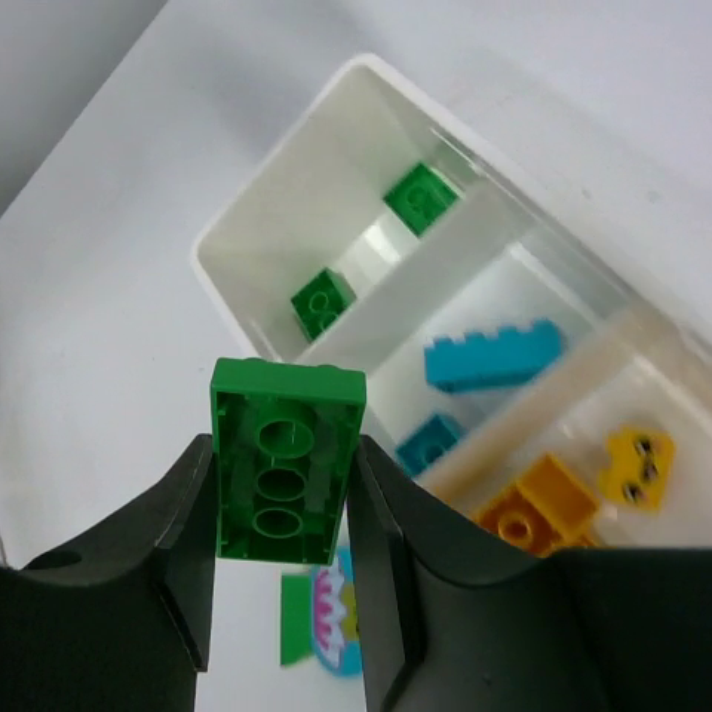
Query: Imagine sliding the green lego at x=287, y=422 to where the cyan-blue lego at x=478, y=362 is: how far left/right, up/down and forward/back does it go, by the camera's axes?
Result: Right 8.9 cm, up 1.3 cm, forward 14.9 cm.
Query: Direction check: does moving the green brick at x=325, y=295 to the cyan-blue lego at x=478, y=362 mean going left or right in the image?
Result: Right.
Query: The cyan-blue lego at x=478, y=362 wider than 1 cm? Return a boolean.
Result: True
Query: depth check: moving the green lego at x=287, y=422 to the green brick at x=325, y=295, does it go closer to the camera or farther from it?
Result: Farther.
